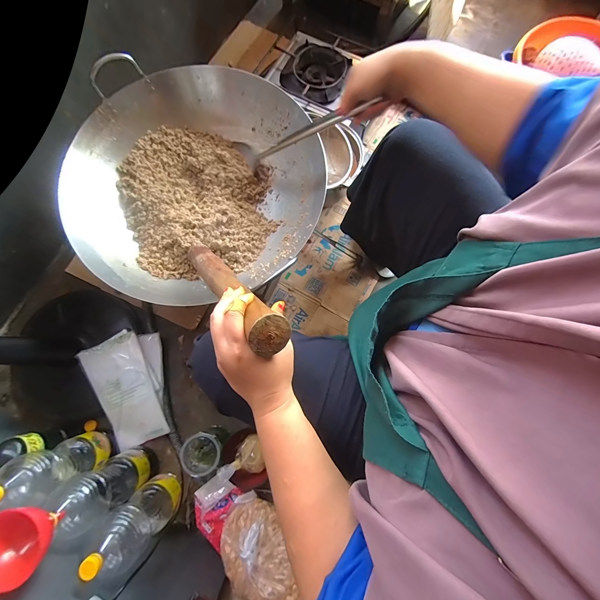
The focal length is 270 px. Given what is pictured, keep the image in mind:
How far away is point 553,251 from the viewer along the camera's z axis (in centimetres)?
17.3

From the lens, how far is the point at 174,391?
2.653 ft

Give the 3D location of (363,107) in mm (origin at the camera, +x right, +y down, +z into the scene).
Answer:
(100, -302, 430)

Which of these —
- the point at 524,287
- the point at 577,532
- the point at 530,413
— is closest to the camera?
the point at 577,532

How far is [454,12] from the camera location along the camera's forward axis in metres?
1.034

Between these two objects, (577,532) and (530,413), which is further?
(530,413)

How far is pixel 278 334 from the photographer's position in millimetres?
289

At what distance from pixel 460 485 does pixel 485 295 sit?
0.132m

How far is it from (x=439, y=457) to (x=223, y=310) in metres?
0.240

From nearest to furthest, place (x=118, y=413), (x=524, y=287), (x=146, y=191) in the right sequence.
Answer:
(x=524, y=287) → (x=146, y=191) → (x=118, y=413)

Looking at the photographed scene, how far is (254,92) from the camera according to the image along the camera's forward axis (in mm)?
686

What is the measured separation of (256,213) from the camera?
754mm

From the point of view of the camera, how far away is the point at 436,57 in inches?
13.21

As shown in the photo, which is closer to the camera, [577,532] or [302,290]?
[577,532]

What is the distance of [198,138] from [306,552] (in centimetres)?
87.5

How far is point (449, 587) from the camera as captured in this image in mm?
135

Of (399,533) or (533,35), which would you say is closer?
(399,533)

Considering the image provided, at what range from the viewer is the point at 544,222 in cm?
18.6

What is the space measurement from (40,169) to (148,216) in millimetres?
368

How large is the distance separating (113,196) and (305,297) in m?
0.575

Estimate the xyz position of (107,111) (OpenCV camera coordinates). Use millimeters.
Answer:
(-462, -451, 658)

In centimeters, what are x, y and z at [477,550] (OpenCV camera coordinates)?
(9.3, 13.2, 14.5)

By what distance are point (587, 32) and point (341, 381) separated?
1.321 m
